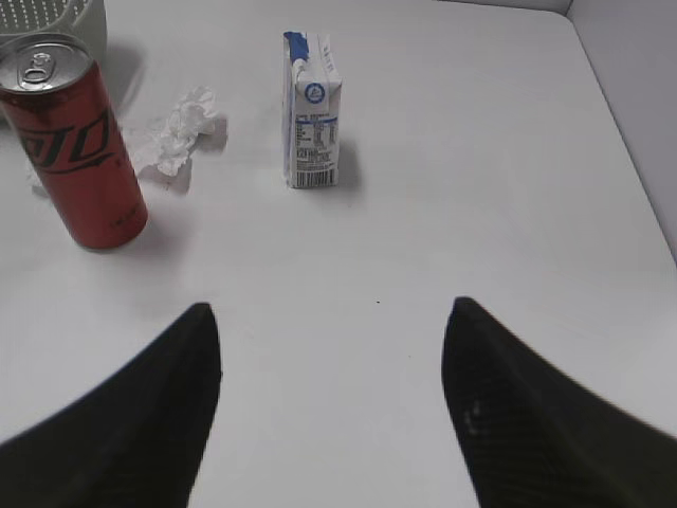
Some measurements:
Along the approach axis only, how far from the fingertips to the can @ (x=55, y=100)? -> Approximately 184 mm
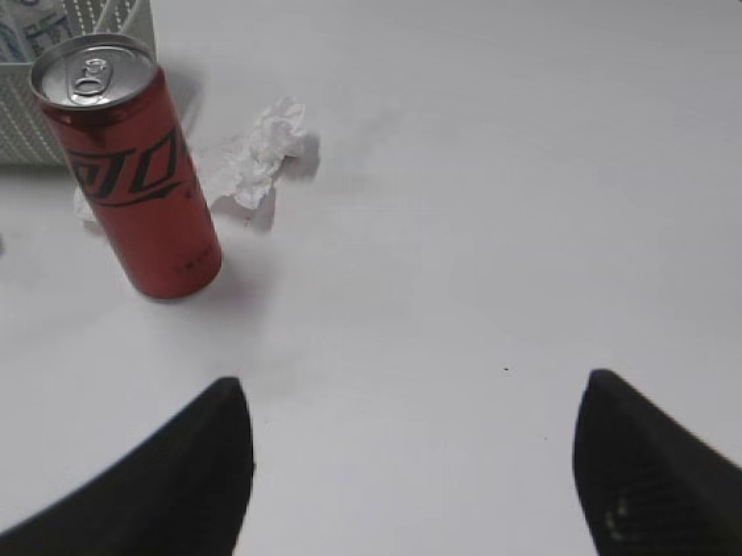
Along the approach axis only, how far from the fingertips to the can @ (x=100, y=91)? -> Approximately 191 mm
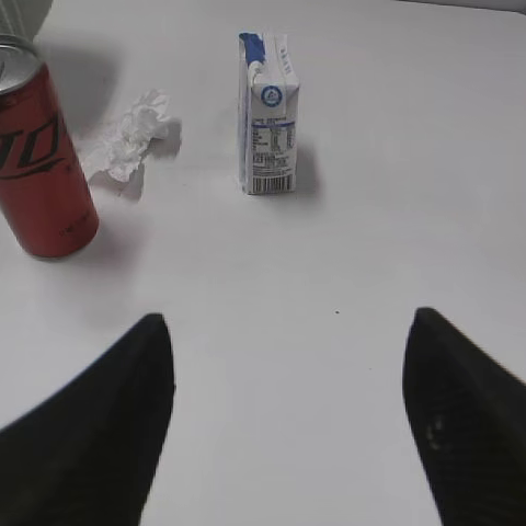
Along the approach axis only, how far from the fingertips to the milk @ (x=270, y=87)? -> Approximately 263 mm
